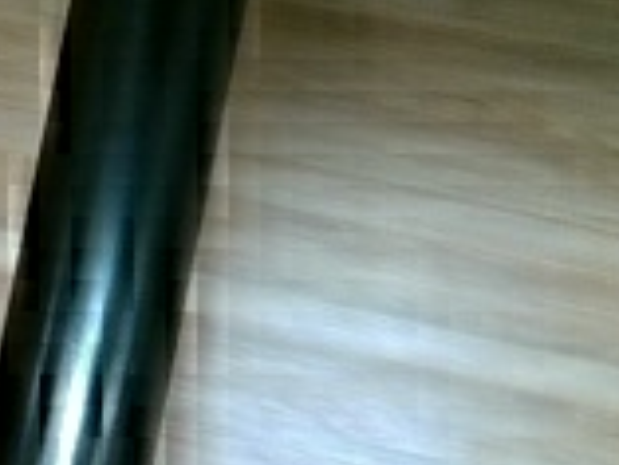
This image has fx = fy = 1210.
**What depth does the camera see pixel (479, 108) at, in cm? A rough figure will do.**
21 cm

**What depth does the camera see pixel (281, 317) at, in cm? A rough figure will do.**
21 cm

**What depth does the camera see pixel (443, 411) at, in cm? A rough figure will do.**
21 cm

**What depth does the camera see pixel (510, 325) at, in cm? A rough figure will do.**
21 cm

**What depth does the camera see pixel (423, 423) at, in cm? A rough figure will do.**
21 cm

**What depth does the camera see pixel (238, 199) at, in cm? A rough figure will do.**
21 cm

